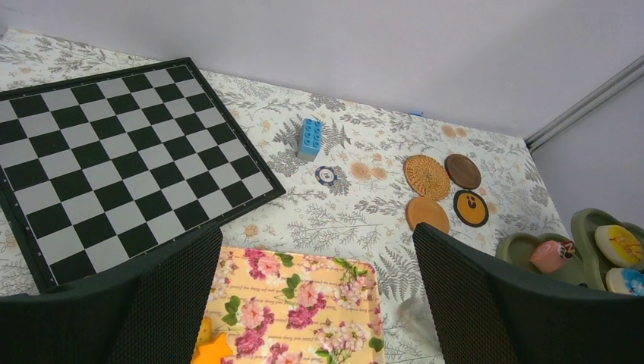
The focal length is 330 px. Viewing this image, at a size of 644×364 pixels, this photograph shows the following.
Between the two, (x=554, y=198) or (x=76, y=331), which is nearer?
(x=76, y=331)

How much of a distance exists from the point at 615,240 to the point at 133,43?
0.849 metres

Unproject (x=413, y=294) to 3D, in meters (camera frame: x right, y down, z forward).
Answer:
(0.144, 0.174, 0.520)

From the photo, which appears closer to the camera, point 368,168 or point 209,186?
point 209,186

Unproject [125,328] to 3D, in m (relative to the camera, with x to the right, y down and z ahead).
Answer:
(-0.047, 0.034, 0.076)

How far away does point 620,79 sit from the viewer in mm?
698

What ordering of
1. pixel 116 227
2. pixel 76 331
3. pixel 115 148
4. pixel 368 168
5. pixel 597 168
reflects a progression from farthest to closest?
1. pixel 597 168
2. pixel 368 168
3. pixel 115 148
4. pixel 116 227
5. pixel 76 331

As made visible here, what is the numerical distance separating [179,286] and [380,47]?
0.592 metres

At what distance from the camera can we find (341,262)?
49.4cm

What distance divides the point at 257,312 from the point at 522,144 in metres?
0.785

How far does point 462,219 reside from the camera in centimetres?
63.7

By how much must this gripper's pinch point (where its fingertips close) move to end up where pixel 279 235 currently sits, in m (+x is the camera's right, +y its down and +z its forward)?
(-0.064, 0.057, 0.346)

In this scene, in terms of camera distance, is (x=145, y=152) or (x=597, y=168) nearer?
(x=145, y=152)

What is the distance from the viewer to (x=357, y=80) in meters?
0.665

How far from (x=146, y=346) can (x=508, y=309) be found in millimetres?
91

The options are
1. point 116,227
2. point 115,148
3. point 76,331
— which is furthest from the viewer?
point 115,148

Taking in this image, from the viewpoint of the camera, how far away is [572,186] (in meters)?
0.797

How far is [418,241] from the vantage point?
14.3cm

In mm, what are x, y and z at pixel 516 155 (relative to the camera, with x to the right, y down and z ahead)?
(483, -75, 811)

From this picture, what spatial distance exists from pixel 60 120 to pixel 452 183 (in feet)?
2.234

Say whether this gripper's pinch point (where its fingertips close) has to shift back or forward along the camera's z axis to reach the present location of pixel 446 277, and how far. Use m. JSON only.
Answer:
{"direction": "back", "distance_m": 0.038}

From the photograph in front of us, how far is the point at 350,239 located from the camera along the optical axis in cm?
53.3

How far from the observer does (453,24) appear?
570 mm

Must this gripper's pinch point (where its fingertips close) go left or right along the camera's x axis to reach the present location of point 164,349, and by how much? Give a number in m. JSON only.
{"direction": "left", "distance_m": 0.045}

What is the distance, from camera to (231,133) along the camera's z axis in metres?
0.536

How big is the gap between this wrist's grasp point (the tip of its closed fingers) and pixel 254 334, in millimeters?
322

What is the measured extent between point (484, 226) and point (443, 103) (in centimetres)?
28.9
